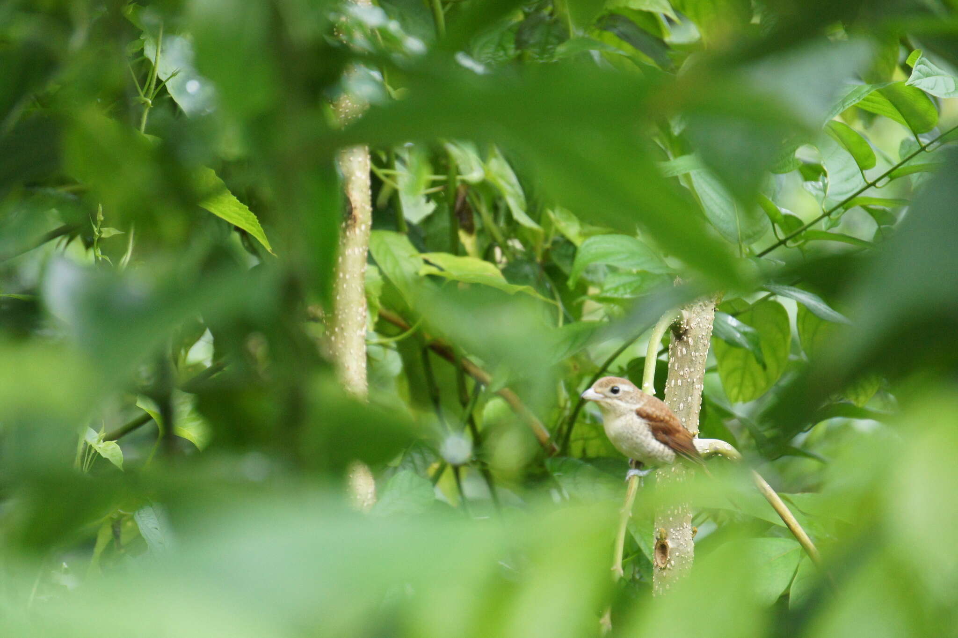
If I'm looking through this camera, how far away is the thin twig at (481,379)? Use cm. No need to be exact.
121 centimetres

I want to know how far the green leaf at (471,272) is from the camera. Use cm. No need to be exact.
104 centimetres

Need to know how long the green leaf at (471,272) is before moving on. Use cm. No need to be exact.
13 centimetres

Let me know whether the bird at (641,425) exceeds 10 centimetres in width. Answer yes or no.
no

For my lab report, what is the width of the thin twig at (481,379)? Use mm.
12 millimetres

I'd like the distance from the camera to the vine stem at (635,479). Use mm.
988 millimetres

